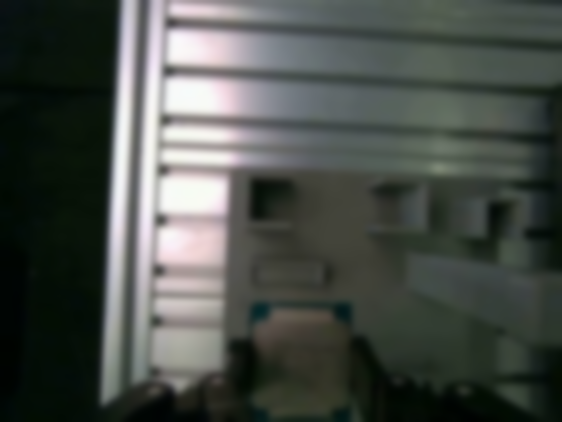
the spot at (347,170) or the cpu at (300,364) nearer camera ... cpu at (300,364)
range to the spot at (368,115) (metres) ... 0.284
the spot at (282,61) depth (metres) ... 0.282
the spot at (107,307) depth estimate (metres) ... 0.272
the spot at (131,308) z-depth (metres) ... 0.275
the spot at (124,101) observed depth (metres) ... 0.276
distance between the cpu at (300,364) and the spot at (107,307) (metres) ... 0.189
